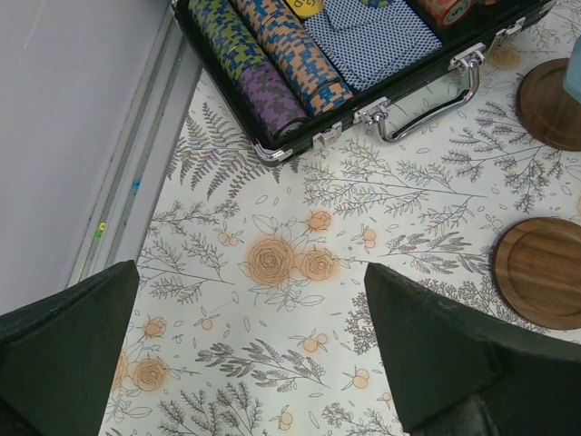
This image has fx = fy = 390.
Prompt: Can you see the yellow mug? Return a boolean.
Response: false

Prompt: quick q: point (x=519, y=32) under 10 inches from the cam? Return a boolean.
Response: false

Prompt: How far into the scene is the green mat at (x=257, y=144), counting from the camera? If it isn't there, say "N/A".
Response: N/A

Prompt: In this image, is the round dark brown wooden coaster at (x=558, y=113) over 23 inches away from the camera? Return a boolean. If it isn't there, say "N/A".
Response: false

